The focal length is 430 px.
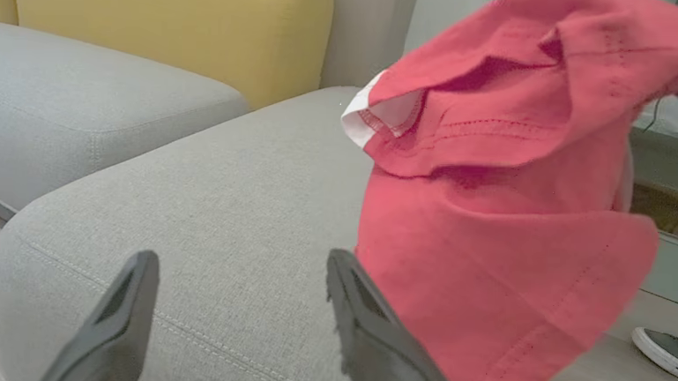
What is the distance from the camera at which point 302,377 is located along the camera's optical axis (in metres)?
0.35

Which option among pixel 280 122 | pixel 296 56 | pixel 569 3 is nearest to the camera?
pixel 569 3

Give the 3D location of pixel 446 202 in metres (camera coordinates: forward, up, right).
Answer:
(0.169, -0.004, 0.038)

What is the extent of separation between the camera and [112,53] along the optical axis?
1.14m

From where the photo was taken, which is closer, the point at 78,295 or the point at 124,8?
the point at 78,295

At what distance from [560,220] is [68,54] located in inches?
47.53

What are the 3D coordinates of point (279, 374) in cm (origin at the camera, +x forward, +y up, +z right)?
(35.4, -15.5, -5.0)

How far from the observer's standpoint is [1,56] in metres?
0.90

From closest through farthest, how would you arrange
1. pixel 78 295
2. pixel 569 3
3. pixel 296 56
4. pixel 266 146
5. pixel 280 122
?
pixel 569 3 → pixel 78 295 → pixel 266 146 → pixel 280 122 → pixel 296 56

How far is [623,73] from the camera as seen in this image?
147 millimetres

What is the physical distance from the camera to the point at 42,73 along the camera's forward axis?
2.803 ft

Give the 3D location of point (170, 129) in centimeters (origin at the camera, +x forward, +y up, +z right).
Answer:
(83.9, 12.8, -34.2)

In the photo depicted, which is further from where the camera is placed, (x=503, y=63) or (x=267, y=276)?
(x=267, y=276)

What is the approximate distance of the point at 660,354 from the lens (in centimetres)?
103.9

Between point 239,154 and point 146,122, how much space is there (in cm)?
26.3

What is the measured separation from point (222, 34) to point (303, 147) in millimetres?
604

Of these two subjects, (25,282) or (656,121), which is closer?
(25,282)

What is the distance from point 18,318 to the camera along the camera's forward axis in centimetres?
41.3

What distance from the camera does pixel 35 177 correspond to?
73.2 cm

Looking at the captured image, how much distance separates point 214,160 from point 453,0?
109.7 cm

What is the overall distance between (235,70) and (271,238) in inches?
32.20

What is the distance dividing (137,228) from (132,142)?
0.38 meters

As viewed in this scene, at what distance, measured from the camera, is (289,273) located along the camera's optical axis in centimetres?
43.3
